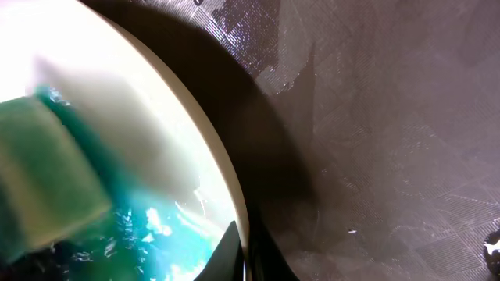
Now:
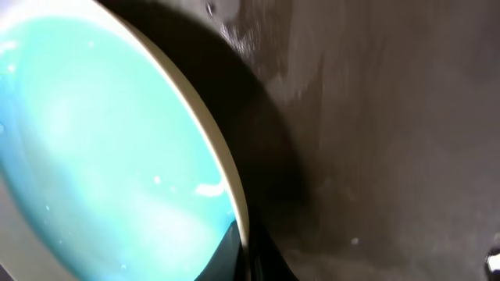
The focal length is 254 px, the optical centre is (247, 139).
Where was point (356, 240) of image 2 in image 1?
[354, 231]
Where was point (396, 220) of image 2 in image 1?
[394, 208]
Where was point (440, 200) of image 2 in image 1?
[437, 186]
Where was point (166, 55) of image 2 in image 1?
[154, 50]
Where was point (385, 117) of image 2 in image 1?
[379, 104]
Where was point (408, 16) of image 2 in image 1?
out of view
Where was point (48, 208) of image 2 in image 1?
hidden
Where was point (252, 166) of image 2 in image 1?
[246, 160]
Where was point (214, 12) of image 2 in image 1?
[201, 2]
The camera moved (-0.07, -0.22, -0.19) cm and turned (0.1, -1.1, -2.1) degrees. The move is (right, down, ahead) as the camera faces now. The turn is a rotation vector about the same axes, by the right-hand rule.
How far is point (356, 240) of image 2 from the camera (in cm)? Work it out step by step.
Same point in image 1: (354, 231)
Lens distortion: small
Without the rotation = (354, 231) rotated by (-0.1, 1.1, 2.1) degrees = (356, 236)
Disparity in y = 236 - 240 = -4 px, too small to triangulate
Depth by eye: about 8.7 cm
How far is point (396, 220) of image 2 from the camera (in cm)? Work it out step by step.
Same point in image 1: (394, 208)
Lens distortion: small
Without the rotation = (394, 208) rotated by (-0.1, 1.1, 2.1) degrees = (398, 215)
Disparity in y = 215 - 220 = -5 px, too small to triangulate
Depth by eye: about 8.0 cm
